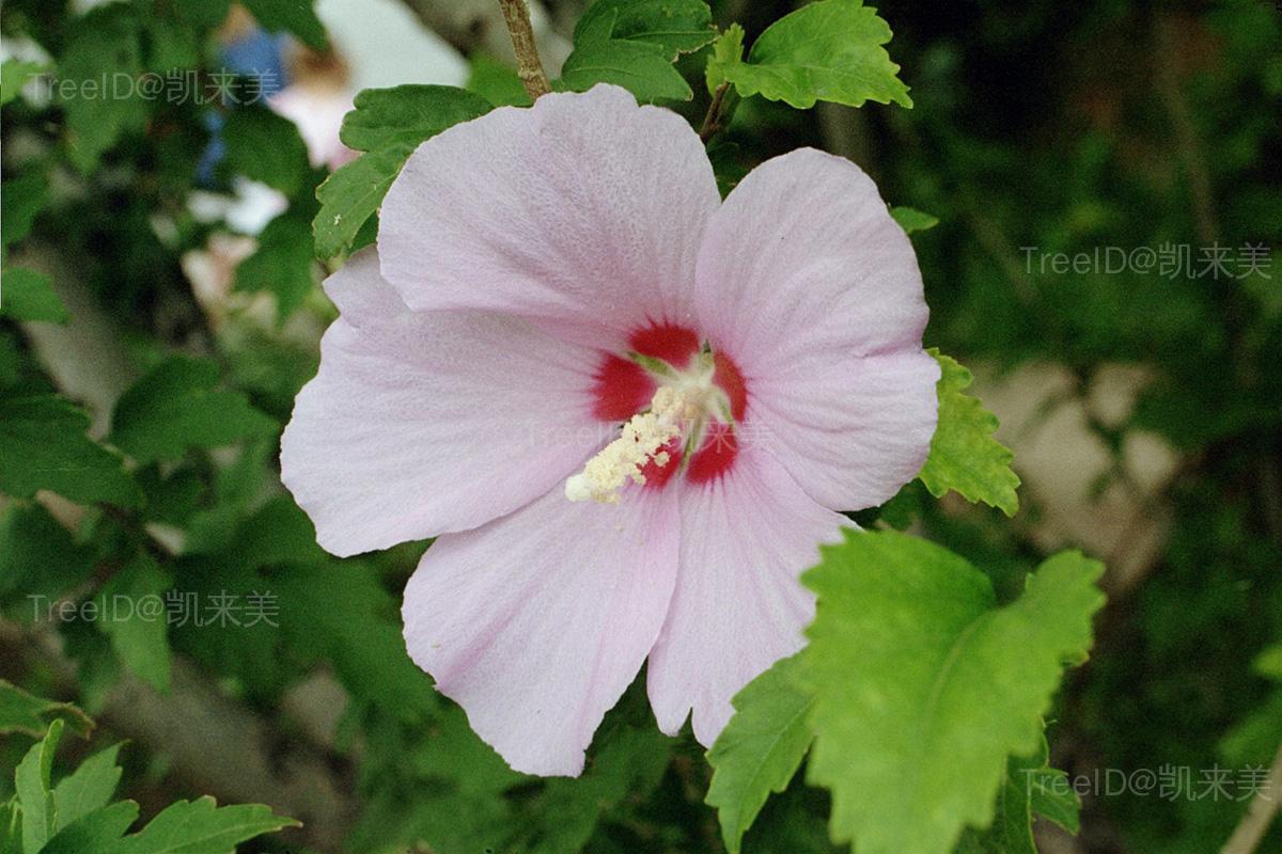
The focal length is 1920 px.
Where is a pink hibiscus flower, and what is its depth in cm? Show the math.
Pixel: (594, 347)
Opposite edges: (444, 691), (794, 153)
Span in the image = √((794 - 444)² + (691 - 153)²) = 642 px
Real span ≈ 9.2 cm
Distance = focal length × real span / span in the image = 1920 × 9.2 / 642 = 27.5 cm
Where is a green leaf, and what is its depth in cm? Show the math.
Pixel: (385, 152)
Opposite edges: (315, 252), (440, 85)
Span in the image = √((440 - 315)² + (252 - 85)²) = 209 px
Real span ≈ 3.0 cm
Distance = focal length × real span / span in the image = 1920 × 3.0 / 209 = 27.6 cm
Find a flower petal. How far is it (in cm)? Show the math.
Pixel: (823, 326)
Opposite edges: (775, 159), (872, 505)
Span in the image = √((872 - 775)² + (505 - 159)²) = 359 px
Real span ≈ 4.7 cm
Distance = focal length × real span / span in the image = 1920 × 4.7 / 359 = 25.1 cm
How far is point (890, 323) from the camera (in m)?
0.247
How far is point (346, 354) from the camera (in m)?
0.277
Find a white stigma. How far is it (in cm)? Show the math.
Pixel: (654, 430)
Opposite edges: (571, 500), (714, 373)
Span in the image = √((714 - 571)² + (500 - 373)²) = 191 px
Real span ≈ 2.9 cm
Distance = focal length × real span / span in the image = 1920 × 2.9 / 191 = 29.2 cm
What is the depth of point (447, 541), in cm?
28.2
